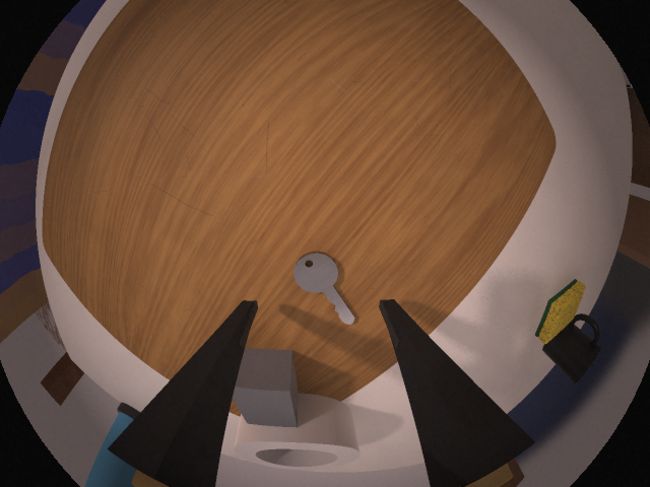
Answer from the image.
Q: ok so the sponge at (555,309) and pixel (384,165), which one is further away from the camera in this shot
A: Probably the sponge at (555,309).
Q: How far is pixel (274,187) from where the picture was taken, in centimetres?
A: About 10.0cm from the camera.
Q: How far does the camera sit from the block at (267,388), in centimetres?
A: The block at (267,388) sits about 10.1cm away.
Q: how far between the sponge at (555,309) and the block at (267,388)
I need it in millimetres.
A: approx 306mm
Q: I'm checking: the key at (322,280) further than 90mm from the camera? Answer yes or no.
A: Yes
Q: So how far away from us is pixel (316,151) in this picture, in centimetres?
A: I'd estimate 9.6cm.
